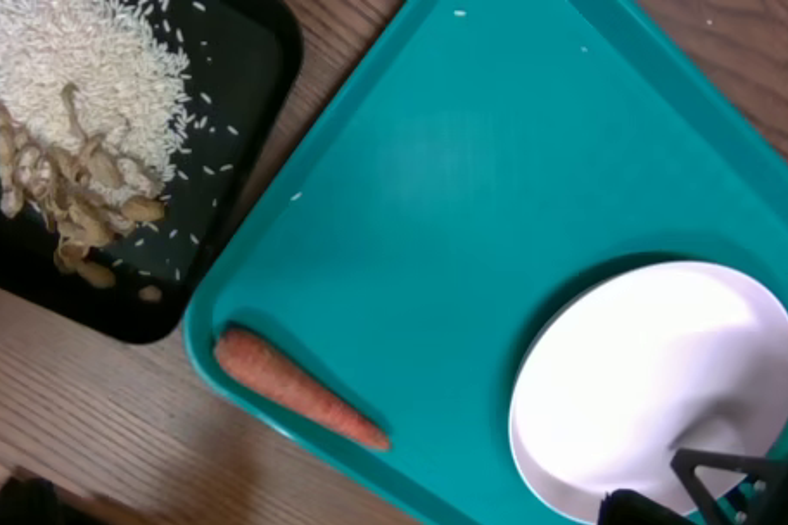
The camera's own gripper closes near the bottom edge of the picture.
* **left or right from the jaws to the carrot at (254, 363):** left
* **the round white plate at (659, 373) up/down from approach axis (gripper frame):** down: 12.3 centimeters
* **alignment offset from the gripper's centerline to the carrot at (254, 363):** left: 4.3 centimeters, then down: 9.5 centimeters
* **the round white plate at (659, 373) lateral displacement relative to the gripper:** right: 21.2 centimeters
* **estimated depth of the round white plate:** 36.2 centimeters
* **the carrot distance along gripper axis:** 20.4 centimeters
